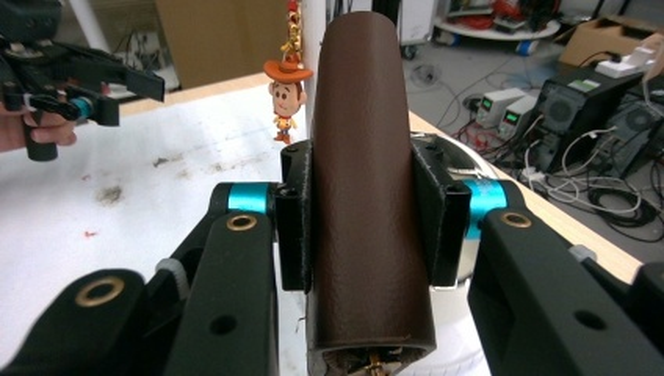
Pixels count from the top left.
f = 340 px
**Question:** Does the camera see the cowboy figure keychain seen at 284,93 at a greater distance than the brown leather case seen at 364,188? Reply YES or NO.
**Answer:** YES.

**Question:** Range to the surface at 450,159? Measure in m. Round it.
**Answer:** That's 0.21m.

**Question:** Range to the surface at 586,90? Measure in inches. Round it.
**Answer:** Estimated at 48in.

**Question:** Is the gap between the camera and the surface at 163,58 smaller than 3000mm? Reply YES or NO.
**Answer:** YES.

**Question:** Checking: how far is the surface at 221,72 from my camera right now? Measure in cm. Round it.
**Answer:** Depth: 192cm.

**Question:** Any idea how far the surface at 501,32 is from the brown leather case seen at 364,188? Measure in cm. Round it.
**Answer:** Roughly 290cm.

